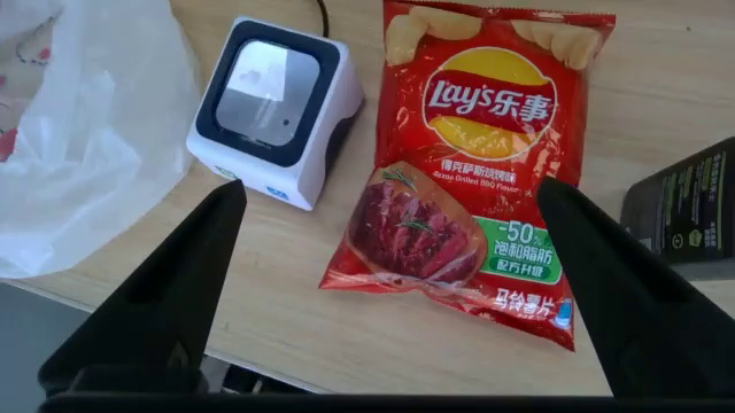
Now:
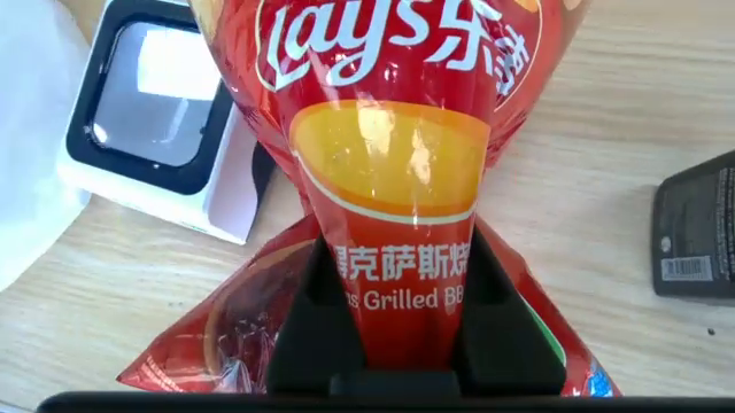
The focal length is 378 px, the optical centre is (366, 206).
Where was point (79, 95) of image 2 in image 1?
[208, 90]
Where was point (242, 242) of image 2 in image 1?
[310, 209]
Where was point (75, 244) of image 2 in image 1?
[177, 203]
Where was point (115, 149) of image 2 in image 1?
[230, 130]
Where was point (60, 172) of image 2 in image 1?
[187, 144]
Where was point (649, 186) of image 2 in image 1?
[622, 190]
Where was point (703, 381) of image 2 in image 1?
hidden
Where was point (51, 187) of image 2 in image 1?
[171, 156]
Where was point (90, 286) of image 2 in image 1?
hidden
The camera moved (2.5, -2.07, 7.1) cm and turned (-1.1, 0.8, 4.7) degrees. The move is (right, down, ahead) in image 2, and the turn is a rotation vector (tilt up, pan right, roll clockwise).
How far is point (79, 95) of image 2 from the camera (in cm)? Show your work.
Same point in image 1: (208, 90)
Lens distortion: small
Without the rotation = (208, 90) rotated by (1.1, -0.8, -4.7) degrees = (191, 95)
Shift in x = 191 − 79 = 112 px
Pixels from centre = 191 − 366 = -175 px
Depth = (focal length × move right − pixels from centre × move ahead) ÷ shift = (378 × 2.5 − (-175) × 7.1) ÷ 112 = (945 − (-1242.5)) ÷ 112 = 2187.5 ÷ 112 = 19.5 cm
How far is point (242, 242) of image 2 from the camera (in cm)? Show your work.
Same point in image 1: (310, 209)
Lens distortion: small
Without the rotation = (310, 209) rotated by (1.1, -0.8, -4.7) degrees = (305, 207)
Shift in x = 305 − 242 = 63 px
Pixels from centre = 305 − 366 = -61 px
Depth = (focal length × move right − pixels from centre × move ahead) ÷ shift = (378 × 2.5 − (-61) × 7.1) ÷ 63 = (945 − (-433.1)) ÷ 63 = 1378.1 ÷ 63 = 21.9 cm
